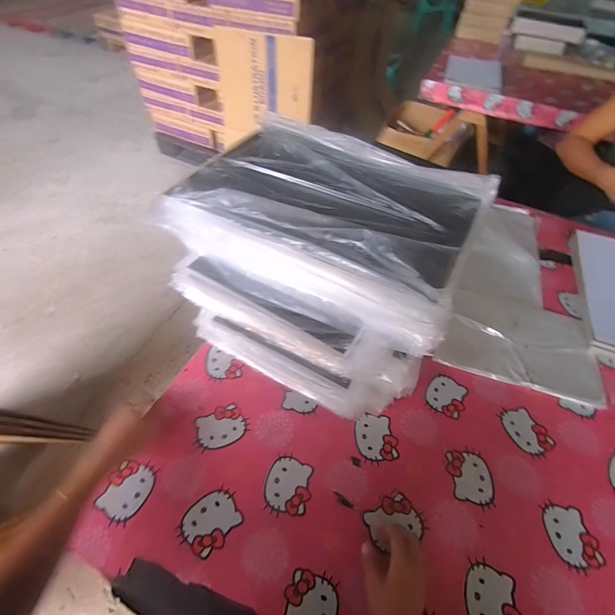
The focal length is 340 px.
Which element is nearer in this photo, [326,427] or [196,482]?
[196,482]

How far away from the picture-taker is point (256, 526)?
52.1 centimetres

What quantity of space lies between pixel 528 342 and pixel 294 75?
6.652ft

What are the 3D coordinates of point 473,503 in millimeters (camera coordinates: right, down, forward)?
(271, 320, 560)

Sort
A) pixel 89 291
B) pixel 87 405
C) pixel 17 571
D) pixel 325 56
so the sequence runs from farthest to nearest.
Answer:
pixel 325 56
pixel 89 291
pixel 87 405
pixel 17 571

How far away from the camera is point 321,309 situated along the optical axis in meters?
0.438

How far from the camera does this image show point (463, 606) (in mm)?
480

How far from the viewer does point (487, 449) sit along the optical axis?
61.3 cm

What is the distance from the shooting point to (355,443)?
603 mm

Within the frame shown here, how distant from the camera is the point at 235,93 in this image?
2.298 metres

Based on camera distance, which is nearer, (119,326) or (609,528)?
(609,528)

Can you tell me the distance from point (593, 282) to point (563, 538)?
829mm

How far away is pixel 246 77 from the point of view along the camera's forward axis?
7.174 ft

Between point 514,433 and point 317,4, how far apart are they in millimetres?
2566

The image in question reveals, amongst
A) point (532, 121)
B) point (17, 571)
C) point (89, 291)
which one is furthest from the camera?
point (89, 291)

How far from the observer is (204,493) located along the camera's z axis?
54.7 centimetres

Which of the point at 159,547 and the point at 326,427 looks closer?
the point at 159,547

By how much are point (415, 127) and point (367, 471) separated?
2.377 m

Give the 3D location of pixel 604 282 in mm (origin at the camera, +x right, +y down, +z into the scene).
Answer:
(887, -76, 1024)

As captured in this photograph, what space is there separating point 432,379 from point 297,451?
30.4 centimetres

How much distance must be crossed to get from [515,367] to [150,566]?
0.726 meters

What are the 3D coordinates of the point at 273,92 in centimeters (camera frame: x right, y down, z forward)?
(-21.6, -136.7, 218.2)

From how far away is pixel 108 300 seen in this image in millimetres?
1873
